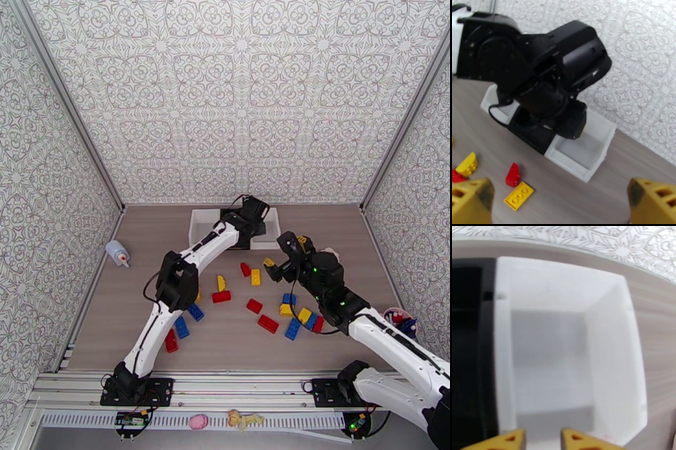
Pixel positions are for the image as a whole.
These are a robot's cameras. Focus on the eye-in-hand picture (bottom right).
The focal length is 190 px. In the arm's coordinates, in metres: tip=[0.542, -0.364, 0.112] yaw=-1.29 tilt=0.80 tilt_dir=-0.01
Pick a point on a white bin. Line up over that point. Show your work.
White bin: pixel (615, 350)
Spot straight below the gripper: (515, 417)
Error right in the picture: about 0.084 m
Error up in the picture: about 0.063 m
Picture right, in the arm's axes = (cos(yaw), sin(yaw)) = (cos(-1.29), sin(-1.29)) = (0.277, -0.961)
Picture up, in the arm's axes = (-sin(yaw), cos(yaw)) = (0.961, 0.277)
Move = error right * picture right + error up * picture up = 0.084 * (0.277, -0.961) + 0.063 * (0.961, 0.277) = (0.084, -0.063) m
Target = tip + move = (0.542, -0.364) + (0.084, -0.063) = (0.626, -0.427) m
Distance to move = sqrt(0.084^2 + (-0.063)^2) = 0.105 m
Lined up to begin with (within 0.02 m)? 0.105 >= 0.02, so no
